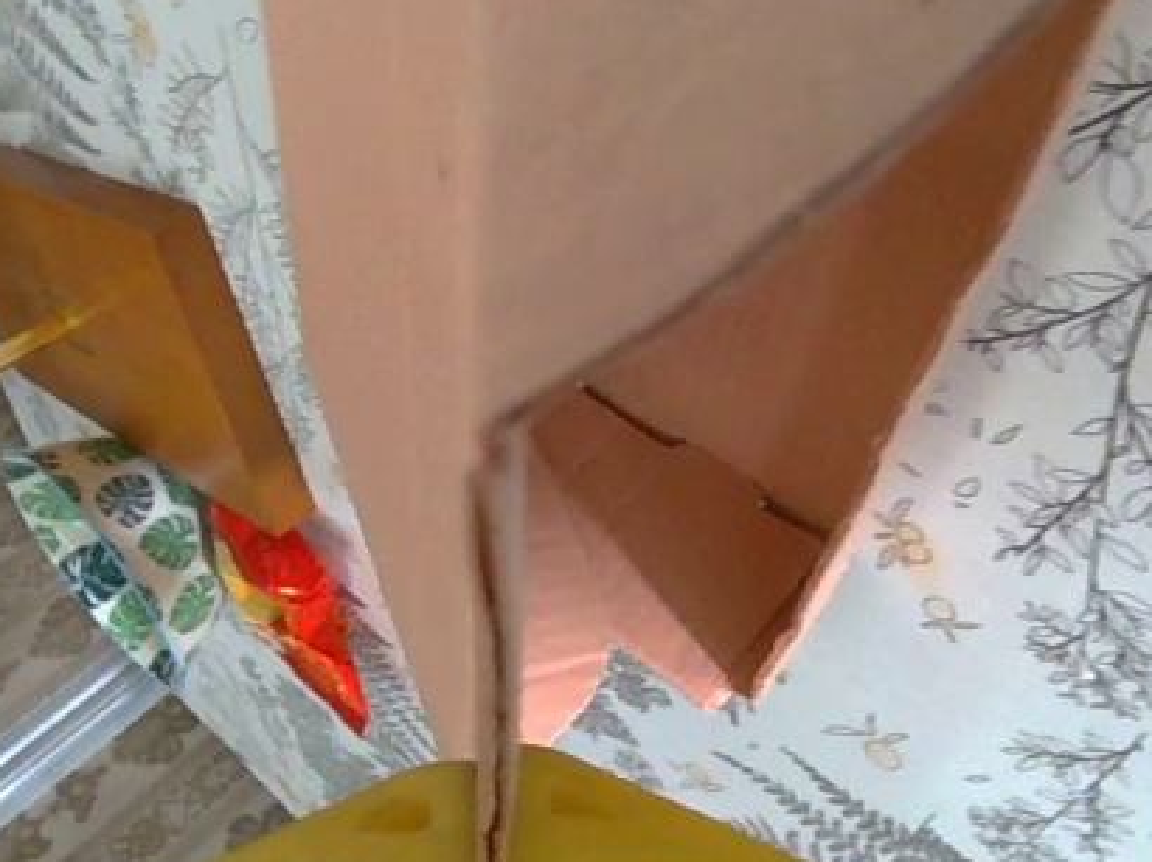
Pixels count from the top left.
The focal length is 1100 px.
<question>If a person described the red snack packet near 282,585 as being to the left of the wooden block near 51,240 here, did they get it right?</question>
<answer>no</answer>
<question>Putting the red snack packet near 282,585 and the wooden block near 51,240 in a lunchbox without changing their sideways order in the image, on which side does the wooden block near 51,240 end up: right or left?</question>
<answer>left</answer>
